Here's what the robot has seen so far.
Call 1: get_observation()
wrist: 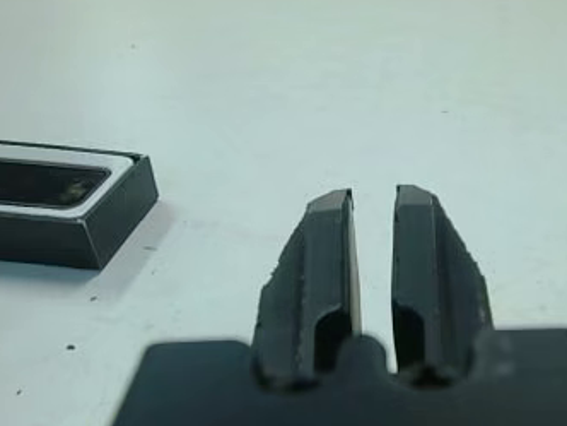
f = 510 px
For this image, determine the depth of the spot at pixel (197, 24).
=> 44.0 cm
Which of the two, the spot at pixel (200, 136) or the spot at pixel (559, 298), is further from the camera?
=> the spot at pixel (200, 136)
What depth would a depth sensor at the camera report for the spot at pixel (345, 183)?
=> 23.6 cm
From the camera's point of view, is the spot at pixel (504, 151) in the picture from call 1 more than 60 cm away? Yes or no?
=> no
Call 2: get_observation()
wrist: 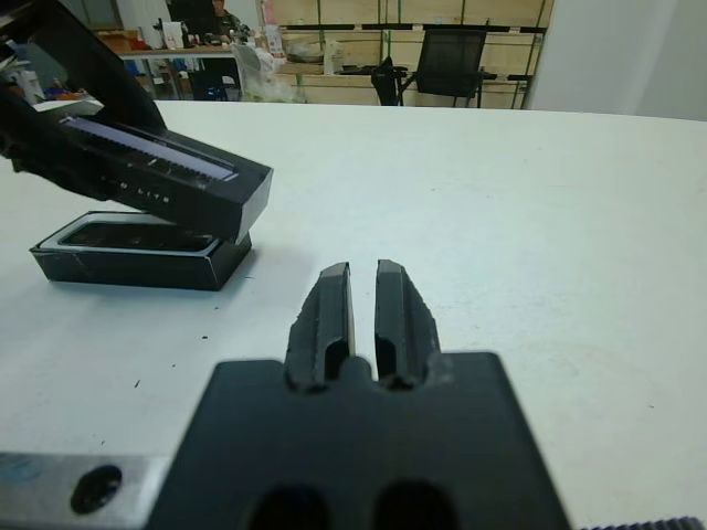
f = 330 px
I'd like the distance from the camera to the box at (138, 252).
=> 17.2 cm
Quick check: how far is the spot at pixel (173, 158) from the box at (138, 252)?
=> 5.3 cm
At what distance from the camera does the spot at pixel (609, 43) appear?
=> 172.2 cm
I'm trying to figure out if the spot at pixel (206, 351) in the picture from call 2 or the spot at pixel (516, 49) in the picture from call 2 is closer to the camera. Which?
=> the spot at pixel (206, 351) in the picture from call 2
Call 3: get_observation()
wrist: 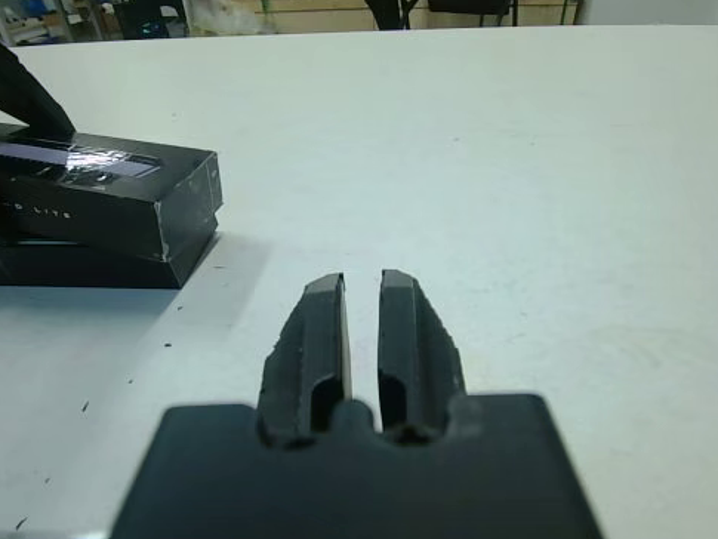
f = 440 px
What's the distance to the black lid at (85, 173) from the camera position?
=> 17.1 cm
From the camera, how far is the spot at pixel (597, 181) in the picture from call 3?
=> 24.4 cm
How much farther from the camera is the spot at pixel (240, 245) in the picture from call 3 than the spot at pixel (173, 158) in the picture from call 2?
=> 4.6 cm
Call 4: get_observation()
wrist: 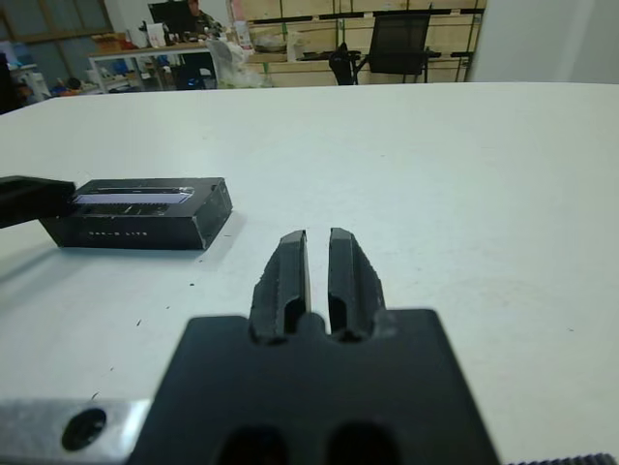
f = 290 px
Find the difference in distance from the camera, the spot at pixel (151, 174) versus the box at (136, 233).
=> 10.8 cm
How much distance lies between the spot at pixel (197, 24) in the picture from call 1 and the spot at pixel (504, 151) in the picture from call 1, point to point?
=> 28.9 cm
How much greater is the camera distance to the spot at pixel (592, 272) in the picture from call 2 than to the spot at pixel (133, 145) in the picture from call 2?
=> 3.9 cm
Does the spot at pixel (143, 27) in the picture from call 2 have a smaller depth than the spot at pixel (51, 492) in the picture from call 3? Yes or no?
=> no
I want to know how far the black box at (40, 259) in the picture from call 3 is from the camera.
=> 18.1 cm
